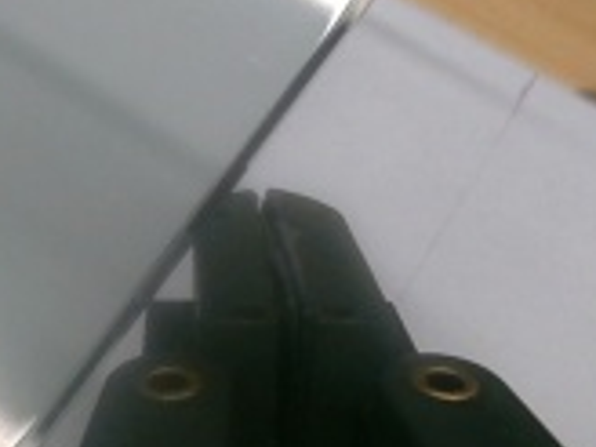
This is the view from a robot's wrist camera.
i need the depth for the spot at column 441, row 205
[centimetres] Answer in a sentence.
In camera coordinates, the spot at column 441, row 205 has a depth of 17.1 centimetres.

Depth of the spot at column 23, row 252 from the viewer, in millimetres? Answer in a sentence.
The estimated depth of the spot at column 23, row 252 from the camera is 139 millimetres.

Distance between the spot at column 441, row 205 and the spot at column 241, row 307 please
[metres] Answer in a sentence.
The estimated distance from the spot at column 241, row 307 to the spot at column 441, row 205 is 0.096 metres.

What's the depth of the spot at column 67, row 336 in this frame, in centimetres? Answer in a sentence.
The spot at column 67, row 336 lies at roughly 13.1 centimetres from the camera.

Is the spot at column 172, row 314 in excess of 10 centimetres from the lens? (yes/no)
no

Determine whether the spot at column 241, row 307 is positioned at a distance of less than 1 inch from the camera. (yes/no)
no

